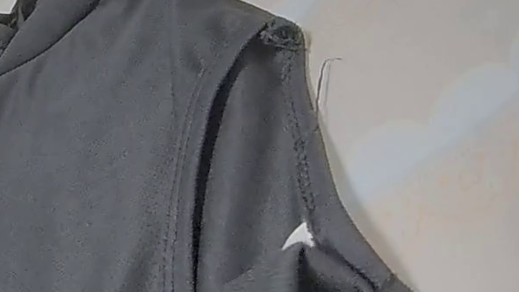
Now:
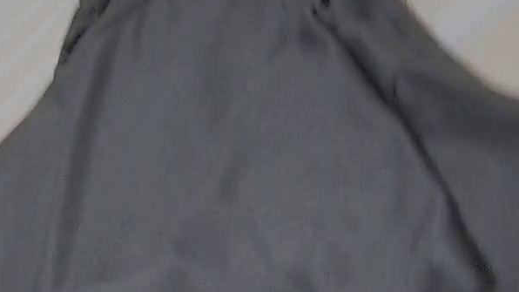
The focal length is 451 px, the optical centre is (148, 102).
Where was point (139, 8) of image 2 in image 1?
[39, 54]
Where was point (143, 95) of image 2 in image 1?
[20, 164]
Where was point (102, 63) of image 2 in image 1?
out of view
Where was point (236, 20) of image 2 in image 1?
[127, 93]
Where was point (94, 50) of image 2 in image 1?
out of view
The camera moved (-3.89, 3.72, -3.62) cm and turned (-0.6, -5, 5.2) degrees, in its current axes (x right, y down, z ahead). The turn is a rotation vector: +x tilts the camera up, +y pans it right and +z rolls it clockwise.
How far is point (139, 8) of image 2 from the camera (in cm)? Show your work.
Same point in image 1: (39, 54)
Lens distortion: small
With the camera's turn undone = (39, 54) rotated by (0.6, 5, -5.2) degrees = (76, 58)
Disparity in x = 76 − 139 = -63 px
Pixels from centre = 76 − 148 = -72 px
Depth = (focal length × move right − pixels from centre × move ahead) ÷ disparity = (451 × (-3.89) − (-72) × (-3.62)) ÷ (-63) = (-1754.39 − 260.64) ÷ (-63) = -2015.03 ÷ (-63) = 32.0 cm
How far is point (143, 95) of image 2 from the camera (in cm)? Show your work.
Same point in image 1: (20, 164)
Lens distortion: small
With the camera's turn undone = (20, 164) rotated by (0.6, 5, -5.2) degrees = (67, 167)
Disparity in x = 67 − 143 = -76 px
Pixels from centre = 67 − 148 = -81 px
Depth = (focal length × move right − pixels from centre × move ahead) ÷ disparity = (451 × (-3.89) − (-81) × (-3.62)) ÷ (-76) = (-1754.39 − 293.22) ÷ (-76) = -2047.61 ÷ (-76) = 26.9 cm
